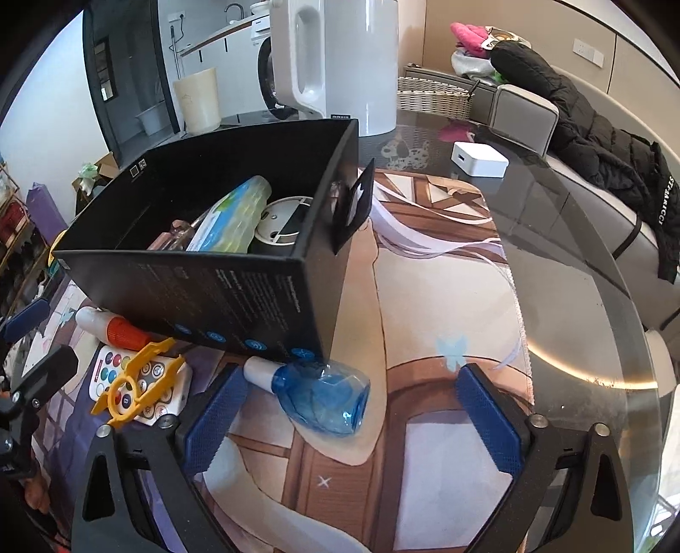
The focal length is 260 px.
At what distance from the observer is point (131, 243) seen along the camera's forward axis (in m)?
0.14

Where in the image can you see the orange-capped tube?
(113, 328)

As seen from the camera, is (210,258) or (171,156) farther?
(171,156)

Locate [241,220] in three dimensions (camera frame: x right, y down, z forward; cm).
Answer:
(-6.0, -4.0, 12.7)

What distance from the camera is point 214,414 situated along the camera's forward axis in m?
0.08

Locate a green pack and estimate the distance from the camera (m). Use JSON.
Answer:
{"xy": [232, 217], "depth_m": 0.125}

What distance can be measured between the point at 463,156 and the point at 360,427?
0.27m

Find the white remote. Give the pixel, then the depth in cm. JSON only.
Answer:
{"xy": [143, 385], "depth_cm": 10.0}

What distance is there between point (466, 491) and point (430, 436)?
0.03 meters

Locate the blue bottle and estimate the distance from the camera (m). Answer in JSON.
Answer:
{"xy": [323, 398], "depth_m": 0.095}

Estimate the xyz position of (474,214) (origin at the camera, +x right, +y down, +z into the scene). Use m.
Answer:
(0.100, -0.066, 0.191)

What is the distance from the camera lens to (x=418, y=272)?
0.15 meters

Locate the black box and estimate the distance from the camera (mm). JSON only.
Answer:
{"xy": [238, 298], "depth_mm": 76}

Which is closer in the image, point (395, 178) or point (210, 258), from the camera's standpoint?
point (210, 258)

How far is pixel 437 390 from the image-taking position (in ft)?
0.37

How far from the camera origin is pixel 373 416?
10.6cm

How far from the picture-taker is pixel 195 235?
14.5 cm

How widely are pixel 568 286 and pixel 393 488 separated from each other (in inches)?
7.38

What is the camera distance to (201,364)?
11.8 cm

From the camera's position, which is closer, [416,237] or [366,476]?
[366,476]

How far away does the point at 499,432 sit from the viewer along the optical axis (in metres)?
0.07

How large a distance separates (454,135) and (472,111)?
79.1cm
